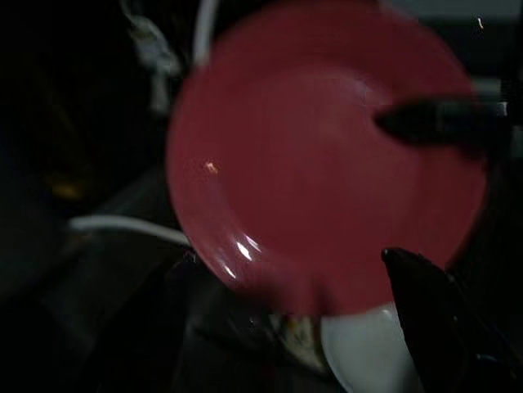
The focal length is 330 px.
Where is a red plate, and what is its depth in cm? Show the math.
Position in the image: (291, 191)
Edges: (168, 165), (457, 150)
Span in the image = sqrt((457 - 168)^2 + (165 - 150)^2) = 289 px
Actual span: about 19.0 cm
Distance from the camera = focal length * actual span / span in the image = 330 * 19.0 / 289 = 21.7 cm
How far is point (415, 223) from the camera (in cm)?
20.7
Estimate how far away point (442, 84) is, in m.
0.20
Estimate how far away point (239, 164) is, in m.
0.23
